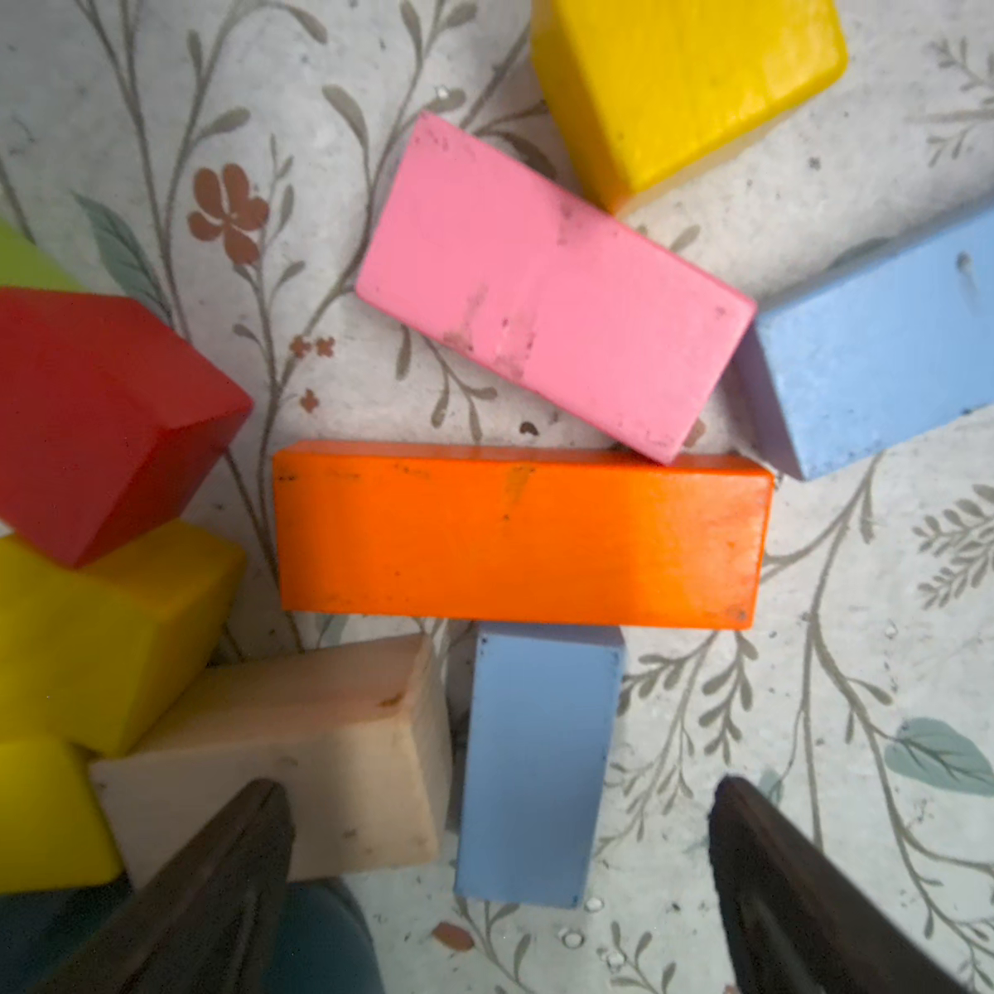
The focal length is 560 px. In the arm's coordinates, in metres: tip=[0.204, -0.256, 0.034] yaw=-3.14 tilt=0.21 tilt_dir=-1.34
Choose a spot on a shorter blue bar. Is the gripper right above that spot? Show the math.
Shorter blue bar: pixel (538, 755)
Spot straight below the gripper: (515, 736)
Offset right in the picture ≈ 0.004 m
Offset up in the picture ≈ -0.005 m
Picture right, in the arm's axes = (cos(yaw), sin(yaw)) = (cos(-3.14), sin(-3.14)) = (-1.000, -0.002)
Picture up, in the arm's axes = (-sin(yaw), cos(yaw)) = (0.002, -1.000)
Move = offset right × picture right + offset up × picture up = 0.004 × (-1.000, -0.002) + (-0.005) × (0.002, -1.000) = (-0.004, 0.005) m
New position = tip + move = (0.204, -0.256) + (-0.004, 0.005) = (0.200, -0.251) m
Distance to move = √((-0.004)² + 0.005²) = 0.006 m
Lined up (within 0.02 m)? 0.006 < 0.02, so yes
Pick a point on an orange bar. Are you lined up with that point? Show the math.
Orange bar: pixel (519, 534)
Spot straight below the gripper: (515, 736)
Offset right in the picture ≈ 0.000 m
Offset up in the picture ≈ 0.040 m
Picture right, in the arm's axes = (cos(yaw), sin(yaw)) = (cos(-3.14), sin(-3.14)) = (-1.000, -0.002)
Picture up, in the arm's axes = (-sin(yaw), cos(yaw)) = (0.002, -1.000)
Move = offset right × picture right + offset up × picture up = 0.000 × (-1.000, -0.002) + 0.040 × (0.002, -1.000) = (0.000, -0.040) m
New position = tip + move = (0.204, -0.256) + (0.000, -0.040) = (0.204, -0.296) m
Distance to move = √(0.000² + (-0.040)²) = 0.040 m
Lined up (within 0.02 m)? 0.040 ≥ 0.02, so no
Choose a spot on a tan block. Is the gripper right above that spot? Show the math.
Tan block: pixel (305, 749)
Spot straight below the gripper: (515, 736)
Offset right in the picture ≈ -0.034 m
Offset up in the picture ≈ 0.010 m (measured in the arm's xy plane; from this camera angle, the point appears below the landing spot)
Picture right, in the arm's axes = (cos(yaw), sin(yaw)) = (cos(-3.14), sin(-3.14)) = (-1.000, -0.002)
Picture up, in the arm's axes = (-sin(yaw), cos(yaw)) = (0.002, -1.000)
Move = offset right × picture right + offset up × picture up = -0.034 × (-1.000, -0.002) + 0.010 × (0.002, -1.000) = (0.034, -0.010) m
New position = tip + move = (0.204, -0.256) + (0.034, -0.010) = (0.238, -0.266) m
Distance to move = √(0.034² + (-0.010)²) = 0.035 m
Lined up (within 0.02 m)? 0.035 ≥ 0.02, so no
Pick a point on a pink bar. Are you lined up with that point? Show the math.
Pink bar: pixel (547, 291)
Spot straight below the gripper: (515, 736)
Offset right in the picture ≈ 0.005 m
Offset up in the picture ≈ 0.079 m
Picture right, in the arm's axes = (cos(yaw), sin(yaw)) = (cos(-3.14), sin(-3.14)) = (-1.000, -0.002)
Picture up, in the arm's axes = (-sin(yaw), cos(yaw)) = (0.002, -1.000)
Move = offset right × picture right + offset up × picture up = 0.005 × (-1.000, -0.002) + 0.079 × (0.002, -1.000) = (-0.005, -0.079) m
New position = tip + move = (0.204, -0.256) + (-0.005, -0.079) = (0.199, -0.335) m
Distance to move = √((-0.005)² + (-0.079)²) = 0.079 m
Lined up (within 0.02 m)? 0.079 ≥ 0.02, so no
